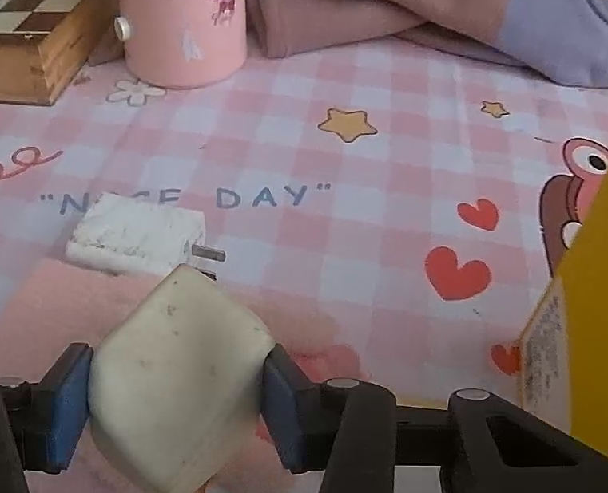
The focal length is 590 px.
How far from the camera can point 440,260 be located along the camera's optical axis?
0.292m

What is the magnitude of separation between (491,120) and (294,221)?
16.7cm

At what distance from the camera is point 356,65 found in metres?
0.411

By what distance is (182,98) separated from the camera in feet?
1.217

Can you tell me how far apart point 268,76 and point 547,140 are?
194mm

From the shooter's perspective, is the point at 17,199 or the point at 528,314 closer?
the point at 528,314

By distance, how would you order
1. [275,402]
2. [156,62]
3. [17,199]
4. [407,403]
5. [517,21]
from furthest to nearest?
[517,21]
[156,62]
[17,199]
[407,403]
[275,402]

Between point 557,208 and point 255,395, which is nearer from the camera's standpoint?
point 255,395

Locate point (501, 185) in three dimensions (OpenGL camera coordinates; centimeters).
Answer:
(11.6, 3.4, -33.4)

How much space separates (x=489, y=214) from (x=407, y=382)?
0.388 ft

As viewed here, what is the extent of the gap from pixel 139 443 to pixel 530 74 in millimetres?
413

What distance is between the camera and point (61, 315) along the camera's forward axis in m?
0.221

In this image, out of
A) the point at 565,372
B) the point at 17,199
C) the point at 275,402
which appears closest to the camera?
the point at 275,402

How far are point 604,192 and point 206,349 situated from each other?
147 mm

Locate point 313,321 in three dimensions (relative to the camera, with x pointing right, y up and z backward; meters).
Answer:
(0.004, -0.031, -0.251)

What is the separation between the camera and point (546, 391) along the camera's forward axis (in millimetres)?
208

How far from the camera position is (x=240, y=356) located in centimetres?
12.9

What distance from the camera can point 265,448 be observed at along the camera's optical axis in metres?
0.211

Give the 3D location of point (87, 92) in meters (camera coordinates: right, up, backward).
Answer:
(-0.143, 0.104, -0.373)

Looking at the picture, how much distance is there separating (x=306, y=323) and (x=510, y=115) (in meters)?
0.230

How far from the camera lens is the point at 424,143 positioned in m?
0.355

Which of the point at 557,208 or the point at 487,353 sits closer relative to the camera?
the point at 487,353

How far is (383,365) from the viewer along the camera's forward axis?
0.816 feet
